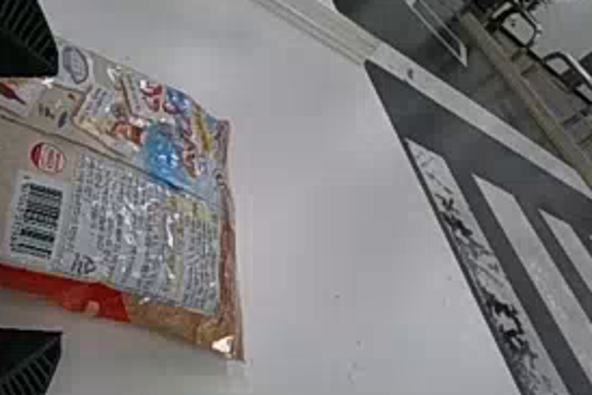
1. Camera distance of the barcode?
1) 46 centimetres
2) 72 centimetres
3) 30 centimetres
4) 19 centimetres
4
2. What's the physical length of the barcode?
1) 3 centimetres
2) 5 centimetres
1
3. Would a 4 centimetres slot accommodate the barcode widthwise?
1) Yes
2) No
1
